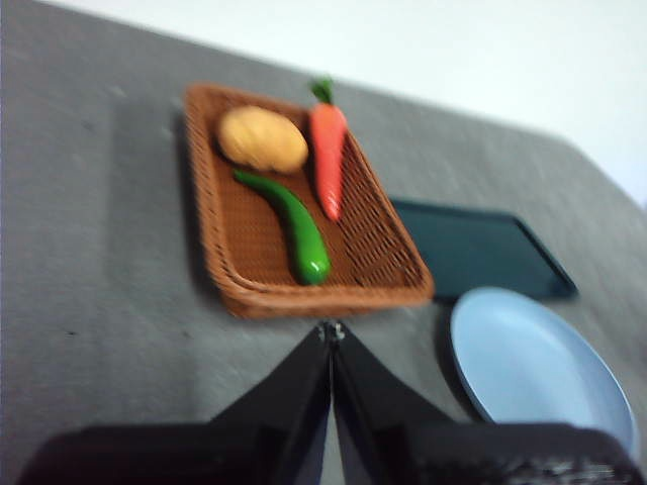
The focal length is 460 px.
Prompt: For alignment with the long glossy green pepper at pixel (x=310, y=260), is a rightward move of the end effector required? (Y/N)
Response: N

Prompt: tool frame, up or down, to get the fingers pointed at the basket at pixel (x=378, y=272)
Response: down

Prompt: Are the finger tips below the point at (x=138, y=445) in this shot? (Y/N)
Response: N

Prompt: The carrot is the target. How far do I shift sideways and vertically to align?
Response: 0.1 inches to the left, 0.6 inches up

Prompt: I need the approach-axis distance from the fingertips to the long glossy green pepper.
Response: about 9.7 inches

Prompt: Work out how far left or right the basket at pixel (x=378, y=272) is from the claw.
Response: 1.8 inches to the right

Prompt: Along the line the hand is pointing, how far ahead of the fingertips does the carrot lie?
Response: about 16.1 inches

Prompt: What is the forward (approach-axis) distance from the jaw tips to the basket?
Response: about 11.0 inches

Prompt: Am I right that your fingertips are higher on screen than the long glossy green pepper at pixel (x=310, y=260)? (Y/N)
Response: N

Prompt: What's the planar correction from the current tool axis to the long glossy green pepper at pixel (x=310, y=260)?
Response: 0.7 inches to the left, 3.1 inches down

